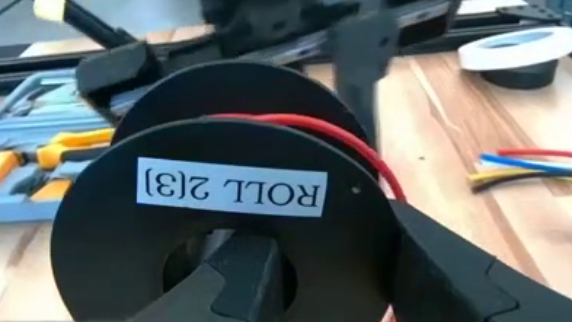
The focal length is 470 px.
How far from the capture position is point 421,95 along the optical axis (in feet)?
1.63

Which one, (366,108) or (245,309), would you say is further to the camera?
(366,108)

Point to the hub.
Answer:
(188, 267)

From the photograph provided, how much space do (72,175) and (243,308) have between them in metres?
0.39

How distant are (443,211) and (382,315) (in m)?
0.27

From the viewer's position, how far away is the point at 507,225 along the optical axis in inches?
13.16

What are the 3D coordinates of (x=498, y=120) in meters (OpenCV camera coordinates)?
(0.203, -0.039, 0.446)

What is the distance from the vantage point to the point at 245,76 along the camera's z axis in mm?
106

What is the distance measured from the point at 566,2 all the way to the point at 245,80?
2867mm

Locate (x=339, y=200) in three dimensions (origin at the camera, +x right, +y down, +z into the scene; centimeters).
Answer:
(1.0, 0.7, 8.9)

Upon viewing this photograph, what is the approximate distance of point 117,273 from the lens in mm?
96

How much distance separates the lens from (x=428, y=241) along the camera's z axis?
0.08 meters

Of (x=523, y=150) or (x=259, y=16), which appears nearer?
(x=259, y=16)

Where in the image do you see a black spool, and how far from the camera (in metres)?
(220,195), 0.089 metres

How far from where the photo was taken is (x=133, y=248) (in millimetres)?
94

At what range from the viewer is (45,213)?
37.3 centimetres

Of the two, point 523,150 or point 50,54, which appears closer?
point 523,150

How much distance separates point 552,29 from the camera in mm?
503

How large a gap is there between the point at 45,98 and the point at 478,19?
543 mm
